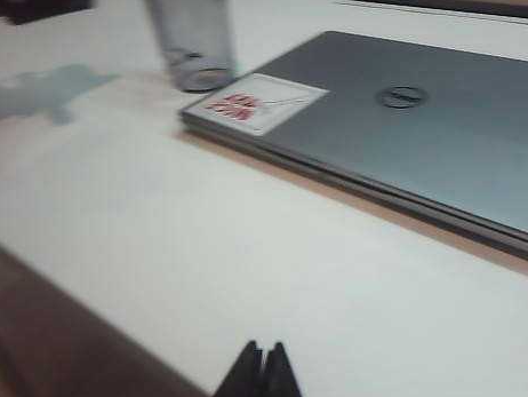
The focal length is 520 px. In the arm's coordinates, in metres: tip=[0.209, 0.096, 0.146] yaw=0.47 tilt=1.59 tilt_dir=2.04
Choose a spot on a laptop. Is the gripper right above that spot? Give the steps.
Laptop: pixel (495, 148)
Where the gripper would land: below the image
Gap right in the image ≈ 0.121 m
Gap up in the image ≈ 0.254 m
Image right, in the arm's axes = (cos(yaw), sin(yaw)) = (cos(0.47), sin(0.47)) = (0.892, 0.453)
Image up, in the arm's axes = (-sin(yaw), cos(yaw)) = (-0.453, 0.892)
Move = gap right · image right + gap up · image up = 0.121 · (0.892, 0.453) + 0.254 · (-0.453, 0.892) = (-0.007, 0.281) m
New position = tip + move = (0.209, 0.096) + (-0.007, 0.281) = (0.202, 0.377) m
Length of the move = √((-0.007)² + 0.281²) = 0.281 m
Lined up (within 0.02 m)? 0.281 ≥ 0.02, so no
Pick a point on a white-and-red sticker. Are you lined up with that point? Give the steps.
White-and-red sticker: pixel (258, 102)
Where the gripper would land: below the image
Gap right in the image ≈ -0.055 m
Gap up in the image ≈ 0.355 m
Image right, in the arm's axes = (cos(yaw), sin(yaw)) = (cos(0.47), sin(0.47)) = (0.892, 0.453)
Image up, in the arm's axes = (-sin(yaw), cos(yaw)) = (-0.453, 0.892)
Move = gap right · image right + gap up · image up = -0.055 · (0.892, 0.453) + 0.355 · (-0.453, 0.892) = (-0.210, 0.292) m
New position = tip + move = (0.209, 0.096) + (-0.210, 0.292) = (-0.001, 0.388) m
Length of the move = √((-0.210)² + 0.292²) = 0.360 m
Lined up (within 0.02 m)? 0.360 ≥ 0.02, so no
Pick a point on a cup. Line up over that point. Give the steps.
Cup: pixel (188, 2)
Where the gripper would land: below the image
Gap right in the image ≈ -0.121 m
Gap up in the image ≈ 0.422 m
Image right, in the arm's axes = (cos(yaw), sin(yaw)) = (cos(0.47), sin(0.47)) = (0.892, 0.453)
Image up, in the arm's axes = (-sin(yaw), cos(yaw)) = (-0.453, 0.892)
Move = gap right · image right + gap up · image up = -0.121 · (0.892, 0.453) + 0.422 · (-0.453, 0.892) = (-0.299, 0.322) m
New position = tip + move = (0.209, 0.096) + (-0.299, 0.322) = (-0.090, 0.418) m
Length of the move = √((-0.299)² + 0.322²) = 0.439 m
Already lined up (within 0.02 m)? 0.439 ≥ 0.02, so no
